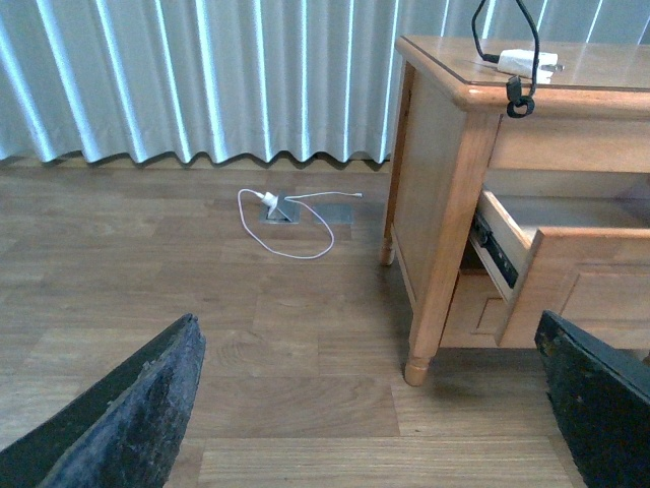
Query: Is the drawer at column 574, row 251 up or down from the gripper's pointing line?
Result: It's down.
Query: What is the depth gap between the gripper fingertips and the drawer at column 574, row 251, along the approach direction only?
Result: Around 23.6 centimeters forward.
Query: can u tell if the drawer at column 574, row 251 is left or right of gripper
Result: The drawer at column 574, row 251? right.
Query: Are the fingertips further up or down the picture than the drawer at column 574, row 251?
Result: The fingertips are further down in the picture.
